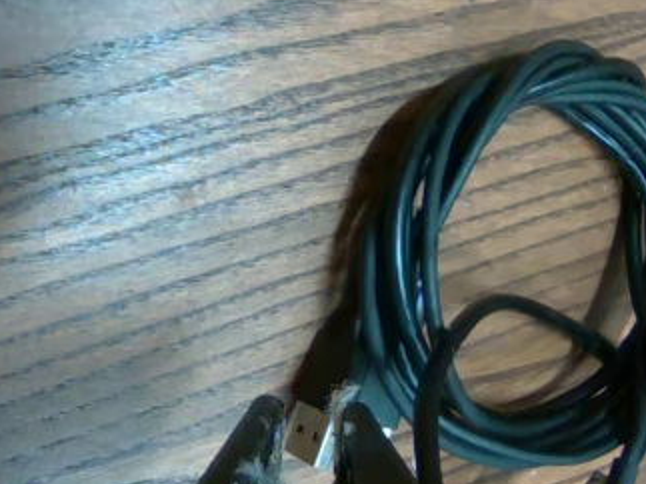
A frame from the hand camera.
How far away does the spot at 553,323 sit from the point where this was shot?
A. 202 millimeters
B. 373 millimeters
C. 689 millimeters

A

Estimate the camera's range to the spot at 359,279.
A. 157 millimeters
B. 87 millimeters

A

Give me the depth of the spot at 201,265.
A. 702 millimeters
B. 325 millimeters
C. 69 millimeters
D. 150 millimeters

D

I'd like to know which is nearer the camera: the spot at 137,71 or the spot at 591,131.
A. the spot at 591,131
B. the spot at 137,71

B

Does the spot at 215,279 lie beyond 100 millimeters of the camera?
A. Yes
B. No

A

